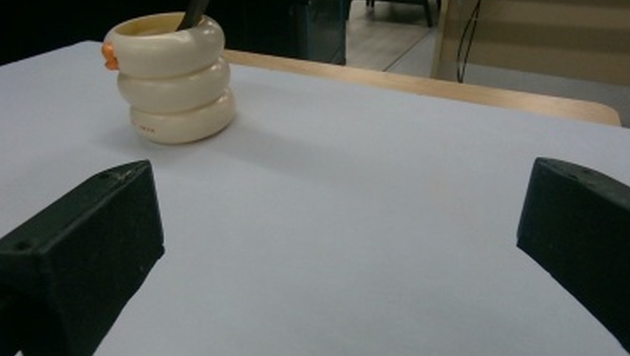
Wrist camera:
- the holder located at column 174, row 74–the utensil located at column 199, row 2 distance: 2.4 inches
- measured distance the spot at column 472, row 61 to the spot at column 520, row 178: 51.9 inches
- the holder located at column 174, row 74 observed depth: 11.9 inches
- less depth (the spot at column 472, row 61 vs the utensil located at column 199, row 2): The utensil located at column 199, row 2
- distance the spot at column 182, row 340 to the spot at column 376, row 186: 6.6 inches
